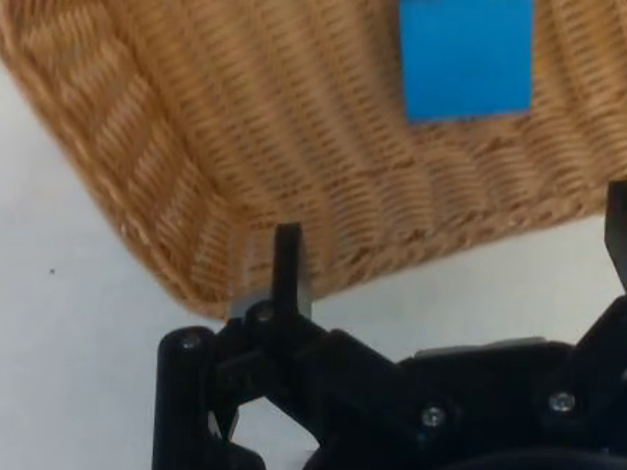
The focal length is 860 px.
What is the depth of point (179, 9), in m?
0.383
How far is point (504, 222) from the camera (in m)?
0.386
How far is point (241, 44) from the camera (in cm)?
39.0
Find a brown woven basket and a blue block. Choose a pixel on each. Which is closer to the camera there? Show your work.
Brown woven basket: at (217, 113), depth ~ 40.9 cm
Blue block: at (466, 34), depth ~ 33.1 cm
Compare the depths: 33.1 < 40.9
Closer: blue block
